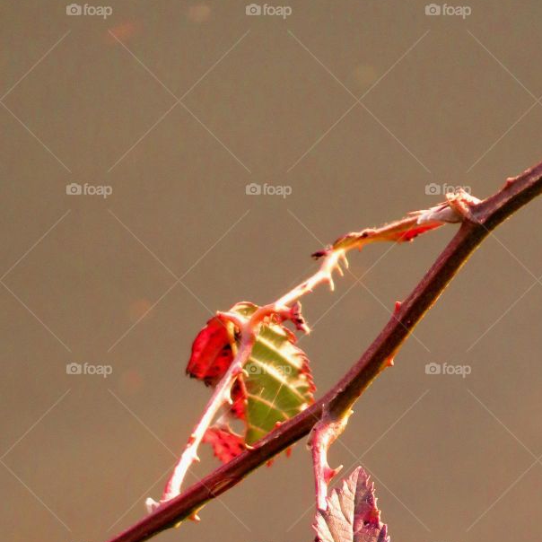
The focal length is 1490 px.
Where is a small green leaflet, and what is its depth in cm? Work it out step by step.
Location: (274, 378)
Endpoints: (253, 303), (275, 427)
Size in the image = √((275 − 253)² + (427 − 303)²) = 126 px
True size ≈ 2.8 cm
Distance from the camera = focal length × true size / size in the image = 1490 × 2.8 / 126 = 33.1 cm
